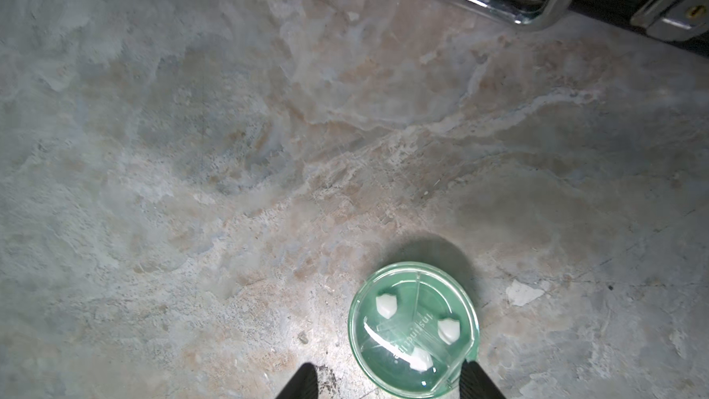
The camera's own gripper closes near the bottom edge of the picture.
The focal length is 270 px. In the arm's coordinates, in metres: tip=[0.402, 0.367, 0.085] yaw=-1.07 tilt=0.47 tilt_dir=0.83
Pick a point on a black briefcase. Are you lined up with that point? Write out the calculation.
Black briefcase: at (657, 11)
Spot straight below the gripper: (401, 308)
Offset right in the image ≈ 0.117 m
Offset up in the image ≈ 0.140 m
Image right, in the arm's axes = (cos(yaw), sin(yaw)) = (cos(-1.07), sin(-1.07)) = (0.480, -0.877)
Image up, in the arm's axes = (-sin(yaw), cos(yaw)) = (0.877, 0.480)
Move = offset right · image right + offset up · image up = 0.117 · (0.480, -0.877) + 0.140 · (0.877, 0.480) = (0.179, -0.035) m
New position = tip + move = (0.402, 0.367) + (0.179, -0.035) = (0.581, 0.332) m
Length of the move = √(0.179² + (-0.035)²) = 0.182 m
Lined up (within 0.02 m)? 0.182 ≥ 0.02, so no
